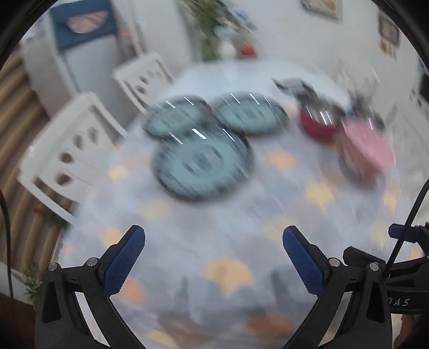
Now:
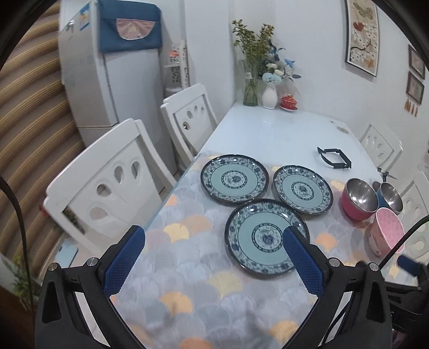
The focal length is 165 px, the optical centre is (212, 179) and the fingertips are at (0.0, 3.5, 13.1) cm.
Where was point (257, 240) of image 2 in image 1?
[191, 165]
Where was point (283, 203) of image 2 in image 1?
[224, 128]
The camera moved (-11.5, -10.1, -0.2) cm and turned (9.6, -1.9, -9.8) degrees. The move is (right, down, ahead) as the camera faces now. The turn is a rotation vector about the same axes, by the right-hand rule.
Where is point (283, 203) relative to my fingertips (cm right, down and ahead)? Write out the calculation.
Match in image 1: (224, 128)
Lens distortion: too large to triangulate
Depth ≈ 34.6 cm
Right of the camera ≈ 16.0 cm
Down from the camera ≈ 5.5 cm
From the fingertips = (right, down, depth) − fingertips = (16.0, 5.5, 34.6) − (0.0, 3.5, 13.1) = (16.0, 2.0, 21.5) cm
Between the fingers? no
